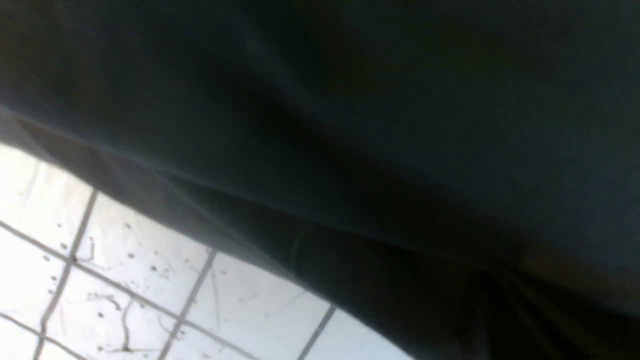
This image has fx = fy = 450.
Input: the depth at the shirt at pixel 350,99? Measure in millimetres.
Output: 138 mm
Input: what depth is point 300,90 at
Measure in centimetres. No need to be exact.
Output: 14 cm
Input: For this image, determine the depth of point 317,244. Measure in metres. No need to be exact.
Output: 0.16 m
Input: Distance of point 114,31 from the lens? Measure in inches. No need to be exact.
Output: 6 in
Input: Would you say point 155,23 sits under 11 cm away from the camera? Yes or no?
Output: no
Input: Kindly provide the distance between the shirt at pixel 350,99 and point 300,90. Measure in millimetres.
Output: 16 mm
